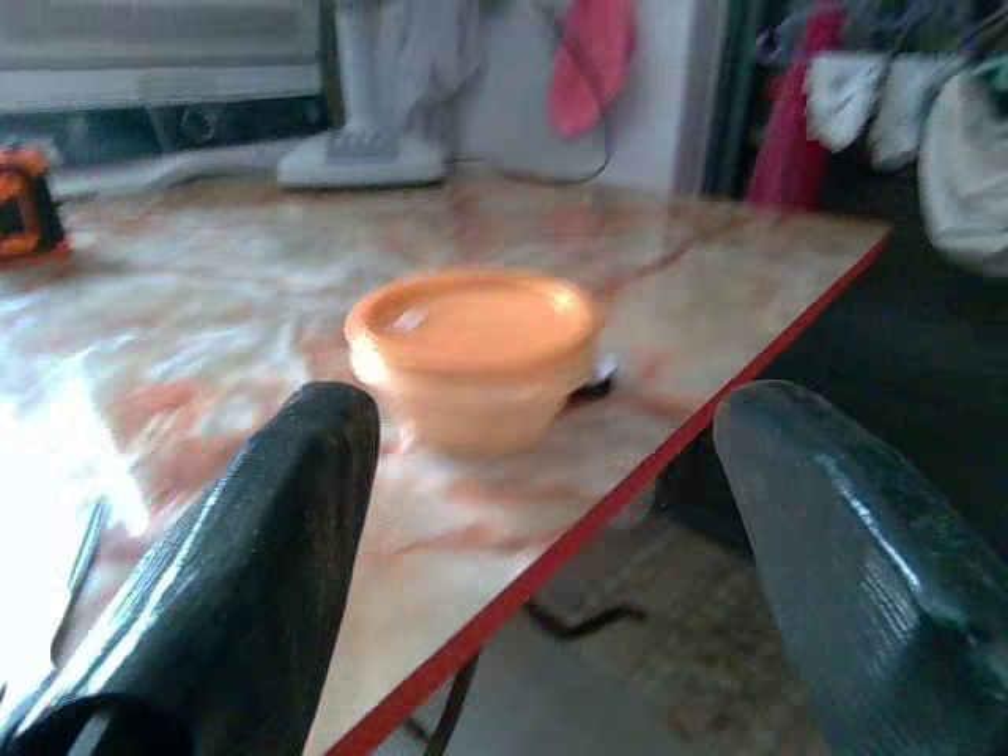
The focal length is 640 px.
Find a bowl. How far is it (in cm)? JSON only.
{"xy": [474, 355], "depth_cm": 28.2}
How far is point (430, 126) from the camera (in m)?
1.061
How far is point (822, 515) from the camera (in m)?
0.073
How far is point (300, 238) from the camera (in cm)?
63.3
